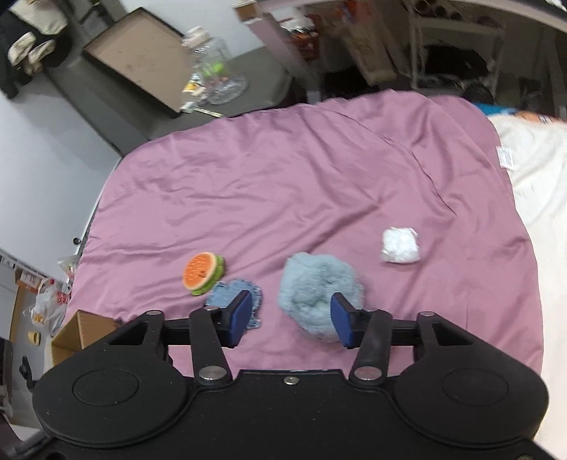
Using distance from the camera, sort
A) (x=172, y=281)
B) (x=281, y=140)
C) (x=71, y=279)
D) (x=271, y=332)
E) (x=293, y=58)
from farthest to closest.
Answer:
(x=71, y=279), (x=293, y=58), (x=281, y=140), (x=172, y=281), (x=271, y=332)

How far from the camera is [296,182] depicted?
1.215 ft

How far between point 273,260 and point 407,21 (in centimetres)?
69.8

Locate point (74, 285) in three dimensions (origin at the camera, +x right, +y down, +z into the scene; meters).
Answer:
(-0.521, 0.126, 0.470)

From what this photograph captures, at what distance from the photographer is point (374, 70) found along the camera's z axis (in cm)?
62.6

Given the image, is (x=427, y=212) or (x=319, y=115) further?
(x=319, y=115)

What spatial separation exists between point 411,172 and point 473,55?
700 mm

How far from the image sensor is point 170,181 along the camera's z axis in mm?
475

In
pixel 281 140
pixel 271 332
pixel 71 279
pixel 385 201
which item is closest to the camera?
pixel 271 332

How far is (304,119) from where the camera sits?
1.364 feet

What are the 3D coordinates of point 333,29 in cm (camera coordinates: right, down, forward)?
(11.8, -57.1, 57.1)

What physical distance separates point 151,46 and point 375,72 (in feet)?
2.409

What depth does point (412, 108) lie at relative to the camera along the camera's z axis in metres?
0.355

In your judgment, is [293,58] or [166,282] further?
[293,58]

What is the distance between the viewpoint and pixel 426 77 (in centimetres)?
61.8

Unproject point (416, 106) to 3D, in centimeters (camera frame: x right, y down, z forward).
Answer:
(19.8, -20.2, 35.2)

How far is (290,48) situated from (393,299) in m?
0.521

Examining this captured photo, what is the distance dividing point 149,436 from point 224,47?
2.305 feet

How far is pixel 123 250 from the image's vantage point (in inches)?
17.43

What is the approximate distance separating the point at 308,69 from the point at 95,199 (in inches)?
56.78

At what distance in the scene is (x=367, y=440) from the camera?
36 millimetres

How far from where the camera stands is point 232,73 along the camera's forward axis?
22.73 inches

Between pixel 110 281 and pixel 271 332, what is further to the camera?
pixel 110 281
